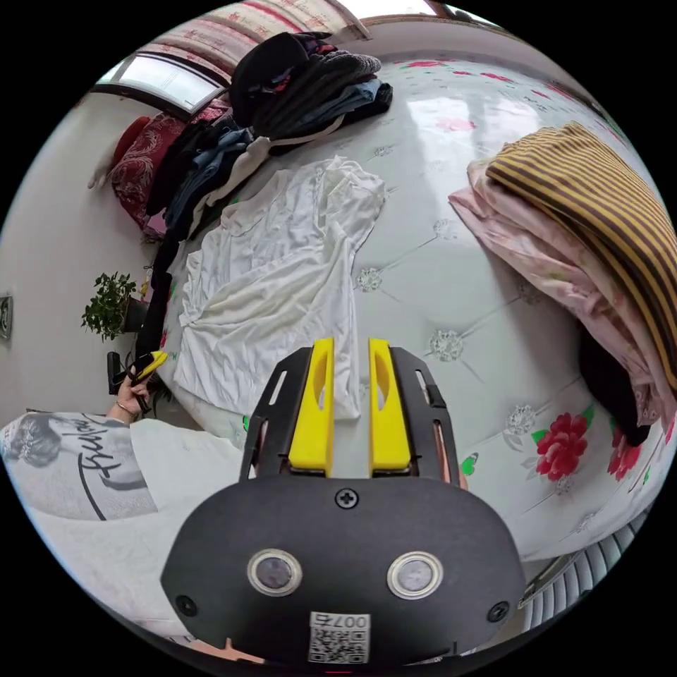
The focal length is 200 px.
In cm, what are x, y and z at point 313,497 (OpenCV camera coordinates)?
(-0.7, 4.1, 4.4)

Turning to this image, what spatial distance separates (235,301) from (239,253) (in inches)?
4.96

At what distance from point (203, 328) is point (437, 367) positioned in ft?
1.612

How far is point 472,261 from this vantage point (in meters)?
0.178

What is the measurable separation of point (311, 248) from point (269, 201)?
24.5cm

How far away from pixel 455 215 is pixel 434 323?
0.479ft

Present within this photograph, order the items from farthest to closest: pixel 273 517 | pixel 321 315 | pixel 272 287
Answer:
pixel 272 287 > pixel 321 315 > pixel 273 517

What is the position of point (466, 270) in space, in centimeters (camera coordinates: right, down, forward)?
(13.9, -8.3, 18.2)

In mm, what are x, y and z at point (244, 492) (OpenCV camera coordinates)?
(-28, 42, 44)

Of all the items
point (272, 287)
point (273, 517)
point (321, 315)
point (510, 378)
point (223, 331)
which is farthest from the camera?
point (223, 331)

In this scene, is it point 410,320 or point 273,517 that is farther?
point 410,320

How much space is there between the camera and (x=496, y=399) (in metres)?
0.156

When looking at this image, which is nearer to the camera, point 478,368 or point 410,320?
point 478,368

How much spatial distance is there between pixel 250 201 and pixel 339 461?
0.626m

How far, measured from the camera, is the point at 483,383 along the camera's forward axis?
16.4 cm

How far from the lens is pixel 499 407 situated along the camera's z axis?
0.501 feet

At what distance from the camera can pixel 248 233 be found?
0.387 meters

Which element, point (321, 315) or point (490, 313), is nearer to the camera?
point (490, 313)

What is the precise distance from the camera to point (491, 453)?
148 mm

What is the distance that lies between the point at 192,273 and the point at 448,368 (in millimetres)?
696

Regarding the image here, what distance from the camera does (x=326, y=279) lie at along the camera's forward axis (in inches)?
10.30

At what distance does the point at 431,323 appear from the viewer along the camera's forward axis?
194mm

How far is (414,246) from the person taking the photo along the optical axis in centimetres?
21.1
